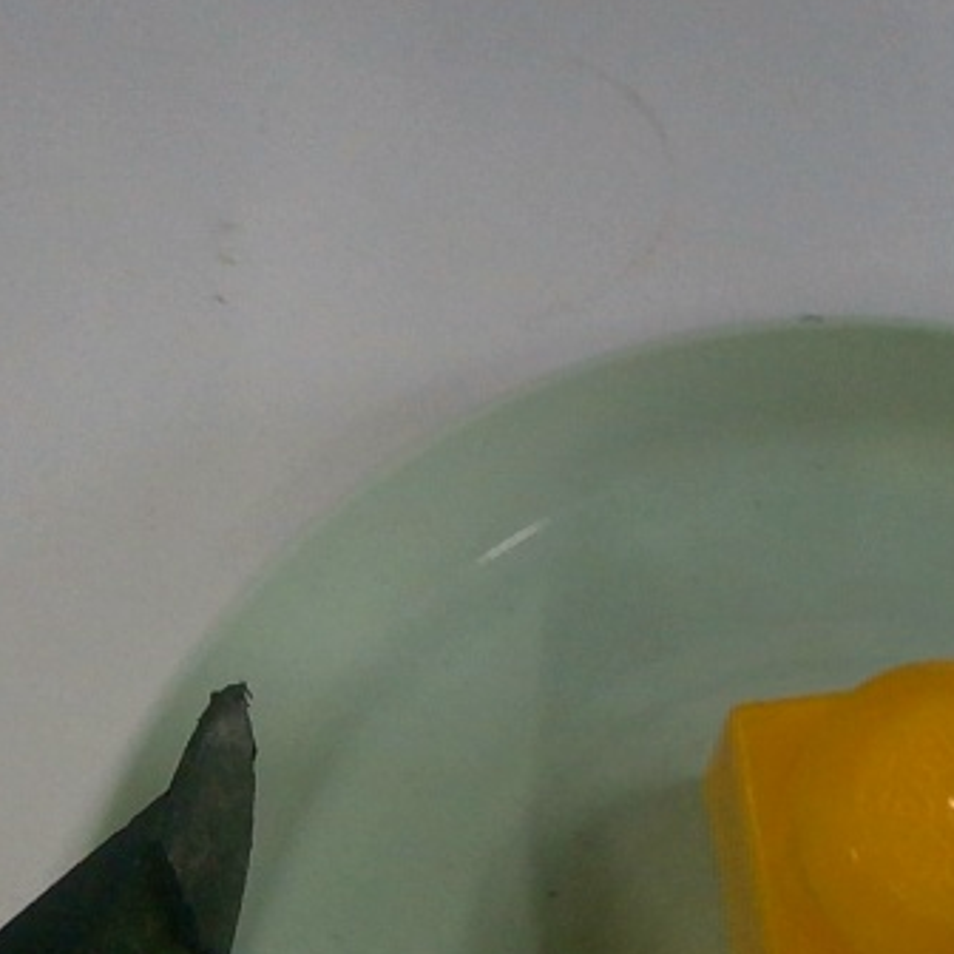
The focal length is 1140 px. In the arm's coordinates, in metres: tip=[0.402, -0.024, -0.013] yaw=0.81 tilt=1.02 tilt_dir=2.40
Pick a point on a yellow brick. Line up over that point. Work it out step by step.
Yellow brick: at (952, 938)
Where the gripper would land: (704, 820)
Gap right in the image ~ 0.017 m
Gap up in the image ~ -0.012 m
Image right, in the arm's axes = (cos(yaw), sin(yaw)) = (cos(0.81), sin(0.81)) = (0.689, 0.724)
Image up, in the arm's axes = (-sin(yaw), cos(yaw)) = (-0.724, 0.689)
Move = gap right * image right + gap up * image up = 0.017 * (0.689, 0.724) + (-0.012) * (-0.724, 0.689) = (0.020, 0.004) m
Goal = tip + move = (0.402, -0.024) + (0.020, 0.004) = (0.422, -0.020) m
Distance to move = sqrt(0.020**2 + 0.004**2) = 0.02040 m
Lined up before the move (within 0.02 m)? 0.02040 >= 0.02, so no
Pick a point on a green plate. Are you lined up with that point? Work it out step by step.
Green plate: at (529, 628)
Where the gripper would land: (704, 820)
Gap right in the image ~ -0.020 m
Gap up in the image ~ 0.036 m
Image right, in the arm's axes = (cos(yaw), sin(yaw)) = (cos(0.81), sin(0.81)) = (0.689, 0.724)
Image up, in the arm's axes = (-sin(yaw), cos(yaw)) = (-0.724, 0.689)
Move = gap right * image right + gap up * image up = -0.020 * (0.689, 0.724) + 0.036 * (-0.724, 0.689) = (-0.040, 0.010) m
Goal = tip + move = (0.402, -0.024) + (-0.040, 0.010) = (0.362, -0.014) m
Distance to move = sqrt((-0.040)**2 + 0.010**2) = 0.041 m
Lined up (within 0.02 m)? 0.041 >= 0.02, so no
